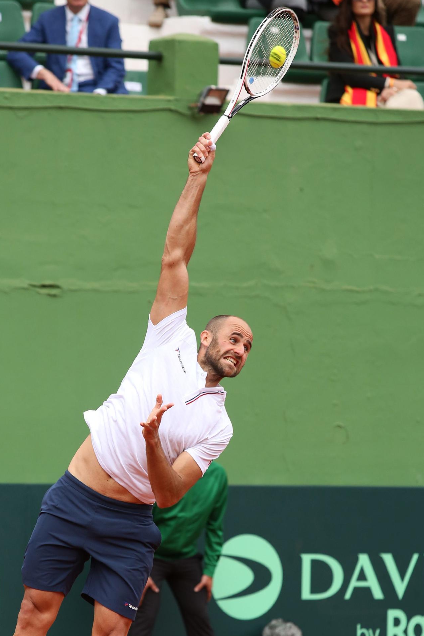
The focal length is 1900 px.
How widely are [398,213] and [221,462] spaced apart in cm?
217

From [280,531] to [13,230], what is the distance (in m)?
2.62

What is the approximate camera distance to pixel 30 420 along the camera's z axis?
11.8m

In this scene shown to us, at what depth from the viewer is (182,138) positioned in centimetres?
1230

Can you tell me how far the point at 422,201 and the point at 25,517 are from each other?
3.59 m

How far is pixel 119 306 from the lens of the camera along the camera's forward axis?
39.6 feet

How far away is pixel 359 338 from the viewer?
12.8m

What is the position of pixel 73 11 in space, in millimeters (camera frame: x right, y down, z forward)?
(-1021, -2246, 13951)

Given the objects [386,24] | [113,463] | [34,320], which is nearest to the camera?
[113,463]

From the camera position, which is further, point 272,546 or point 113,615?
point 272,546

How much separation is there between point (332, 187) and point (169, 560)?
9.53 ft

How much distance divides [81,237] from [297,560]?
2543 mm

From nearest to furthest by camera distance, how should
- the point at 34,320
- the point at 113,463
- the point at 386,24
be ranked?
1. the point at 113,463
2. the point at 34,320
3. the point at 386,24

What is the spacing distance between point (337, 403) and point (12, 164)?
8.89 ft

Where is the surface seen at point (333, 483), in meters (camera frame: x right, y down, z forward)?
(0.81, 1.10, 12.65)

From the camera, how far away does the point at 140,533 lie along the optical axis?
28.8 ft

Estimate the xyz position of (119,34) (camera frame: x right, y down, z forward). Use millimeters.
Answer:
(-693, -2127, 14272)

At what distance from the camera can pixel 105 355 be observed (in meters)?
12.0

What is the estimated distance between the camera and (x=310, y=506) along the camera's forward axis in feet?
41.0

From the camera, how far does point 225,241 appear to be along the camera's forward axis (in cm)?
1243

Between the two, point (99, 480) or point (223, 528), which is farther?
point (223, 528)

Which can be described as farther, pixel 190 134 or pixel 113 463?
pixel 190 134

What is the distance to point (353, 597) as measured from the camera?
1252 cm
